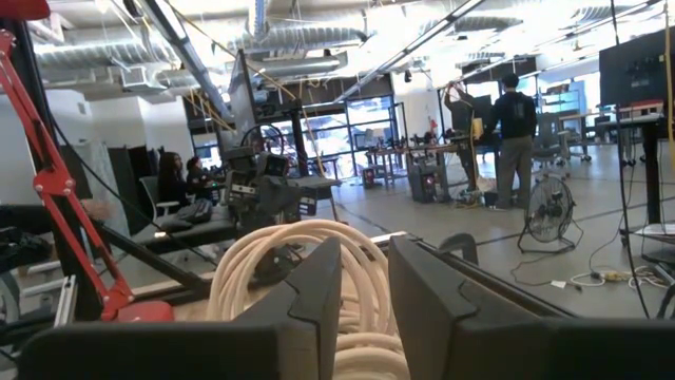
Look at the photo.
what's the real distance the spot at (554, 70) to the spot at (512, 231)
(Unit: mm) 3254 millimeters
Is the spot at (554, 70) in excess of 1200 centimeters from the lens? No
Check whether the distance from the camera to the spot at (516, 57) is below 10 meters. Yes
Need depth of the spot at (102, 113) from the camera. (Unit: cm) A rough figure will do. 464 centimeters
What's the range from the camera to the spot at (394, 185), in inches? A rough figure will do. 244 inches
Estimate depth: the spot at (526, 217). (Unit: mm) 2877 millimeters
